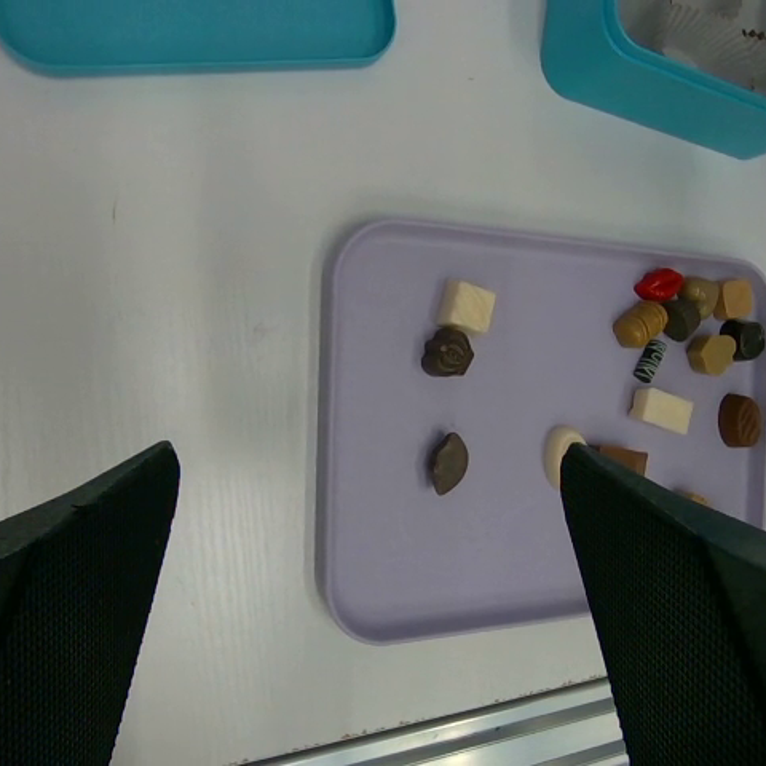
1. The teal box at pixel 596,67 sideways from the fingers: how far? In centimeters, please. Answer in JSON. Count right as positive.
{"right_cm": 12.0}
